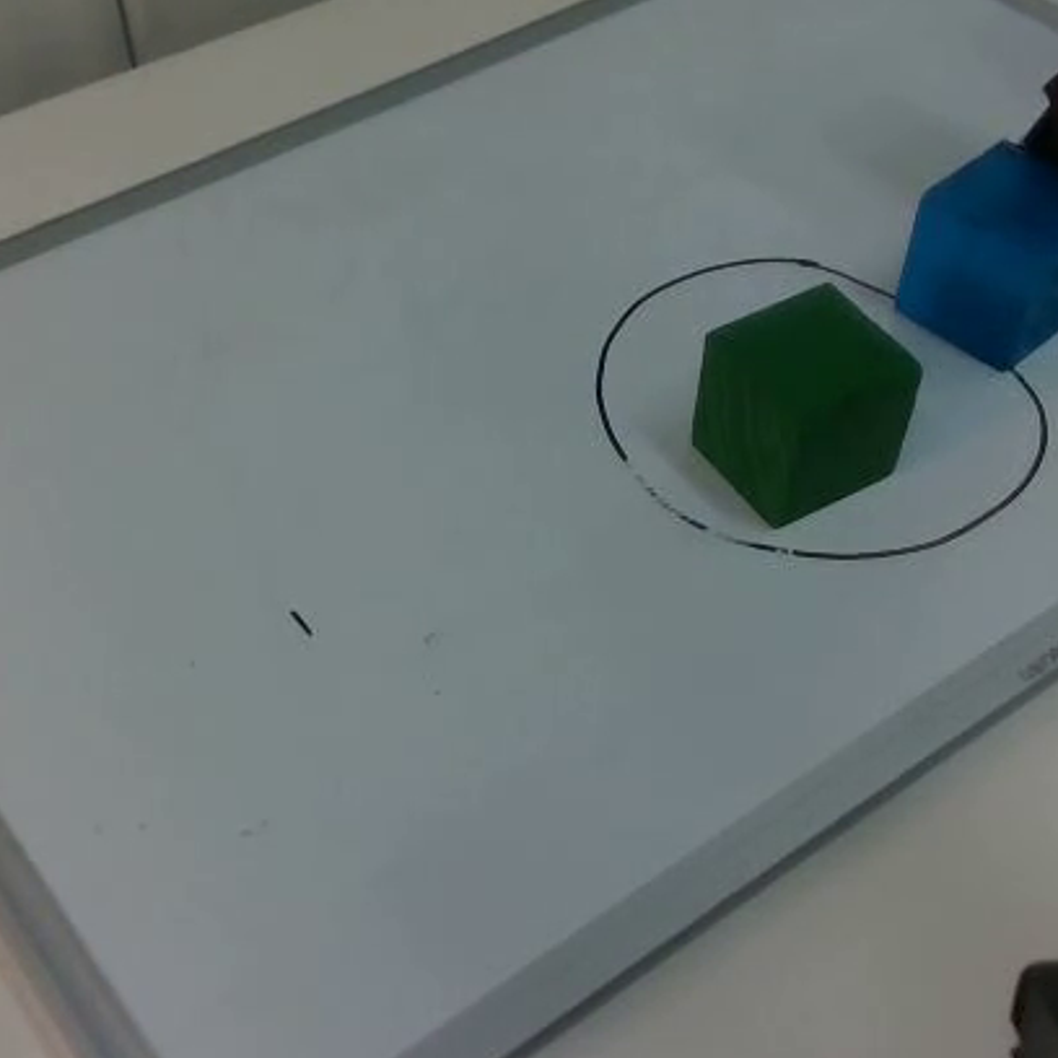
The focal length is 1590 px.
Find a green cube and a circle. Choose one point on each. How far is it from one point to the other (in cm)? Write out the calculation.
Green cube: at (802, 403), depth: about 48.4 cm
Circle: at (823, 545), depth: about 51.4 cm
Gap in the image plane: about 4.3 cm
Depth gap = 51.4 - 48.4 = 3.0 cm
Straight-line distance = sqrt(gap in the image plane^2 + depth gap^2) = sqrt(4.3^2 + 3.0^2) = 5.2 cm
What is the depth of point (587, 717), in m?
0.473
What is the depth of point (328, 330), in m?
0.591
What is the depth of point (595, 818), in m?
0.450
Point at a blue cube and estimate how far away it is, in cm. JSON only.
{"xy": [1002, 250], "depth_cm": 53.5}
